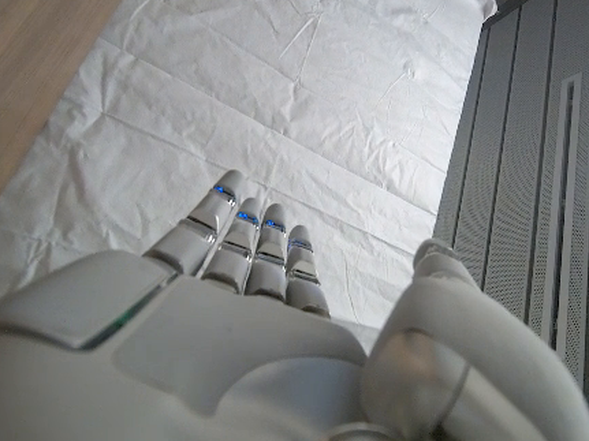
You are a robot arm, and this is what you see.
Report the depth value at pixel column 532, row 180. Use millimetres. Leave out the unit.
1335
Say the depth of pixel column 545, row 240. Use millimetres. Leave out the unit.
1195
How far is the backdrop at pixel column 282, row 78 from where the picture was taken (millimetres)? Leave out the unit.
649
